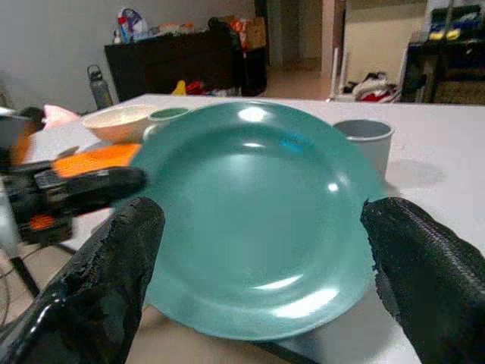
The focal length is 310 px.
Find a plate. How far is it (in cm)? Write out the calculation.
Pixel: (258, 221)
Opposite edges: (248, 99), (275, 339)
Span in the image = √((275 − 248)² + (339 − 99)²) = 242 px
Actual span ≈ 20.5 cm
Distance from the camera = focal length × actual span ÷ span in the image = 310 × 20.5 ÷ 242 = 26.3 cm
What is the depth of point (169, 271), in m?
0.230
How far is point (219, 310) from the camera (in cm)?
21.6
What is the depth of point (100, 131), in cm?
61.6
